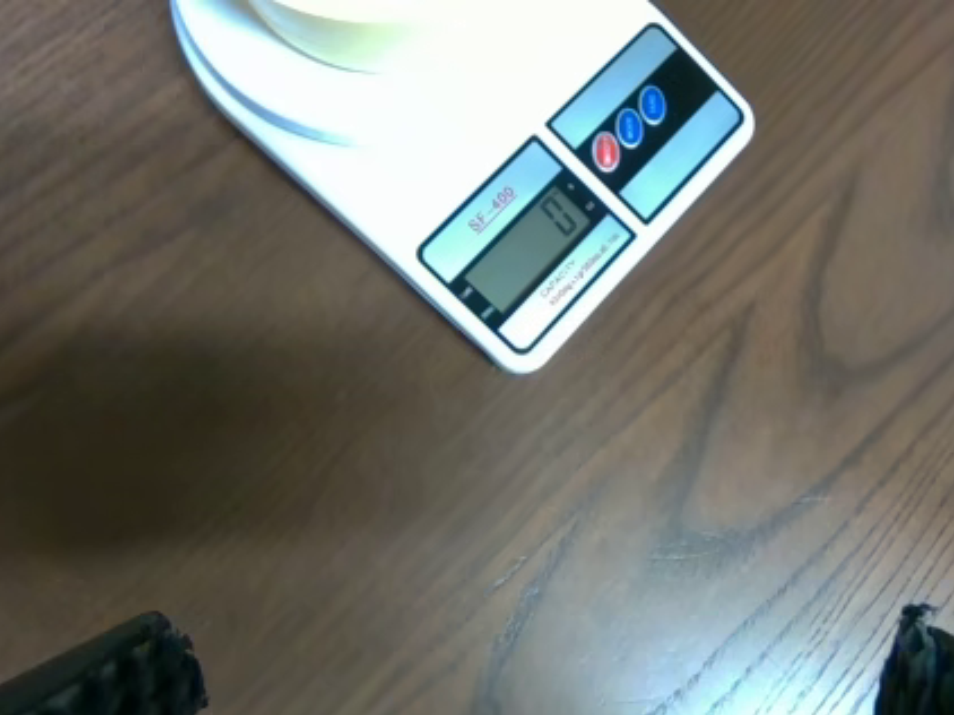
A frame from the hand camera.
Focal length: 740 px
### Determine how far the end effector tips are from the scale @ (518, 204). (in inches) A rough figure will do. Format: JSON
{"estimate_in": 8}

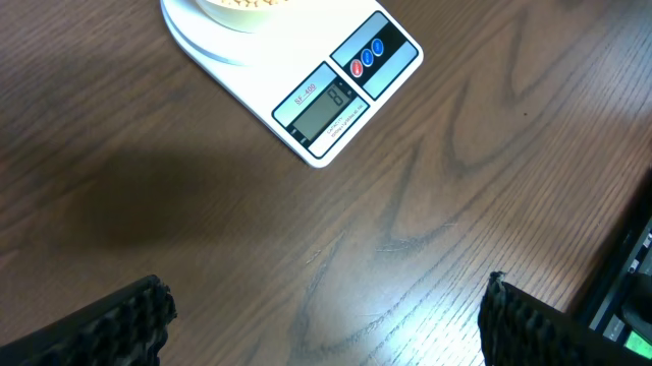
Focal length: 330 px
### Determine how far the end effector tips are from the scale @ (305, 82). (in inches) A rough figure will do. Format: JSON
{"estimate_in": 9}

